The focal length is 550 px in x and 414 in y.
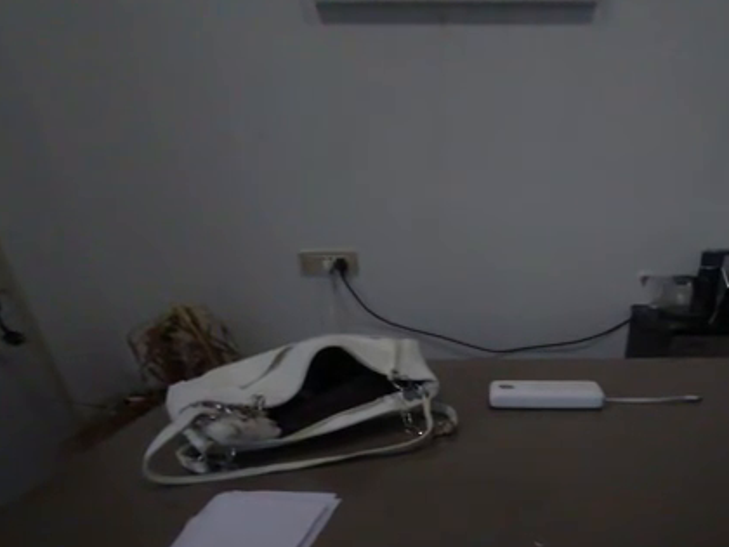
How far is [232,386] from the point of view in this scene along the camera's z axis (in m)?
0.663

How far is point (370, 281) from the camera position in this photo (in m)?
1.641

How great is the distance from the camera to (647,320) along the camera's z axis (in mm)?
1418

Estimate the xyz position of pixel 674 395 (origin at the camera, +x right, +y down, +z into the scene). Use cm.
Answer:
(41.8, 20.2, 67.1)

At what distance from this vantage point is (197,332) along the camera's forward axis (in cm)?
142.6

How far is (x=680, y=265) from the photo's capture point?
1472 millimetres

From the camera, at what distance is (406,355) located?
0.687 metres

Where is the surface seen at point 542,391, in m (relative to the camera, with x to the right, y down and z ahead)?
(0.222, 0.188, 0.662)

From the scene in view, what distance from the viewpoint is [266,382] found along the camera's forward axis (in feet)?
2.164

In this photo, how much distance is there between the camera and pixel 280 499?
1.541 feet

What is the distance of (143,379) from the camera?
162.3 cm

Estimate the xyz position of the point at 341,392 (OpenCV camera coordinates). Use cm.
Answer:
(-3.0, 17.9, 64.3)

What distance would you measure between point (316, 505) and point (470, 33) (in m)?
1.449
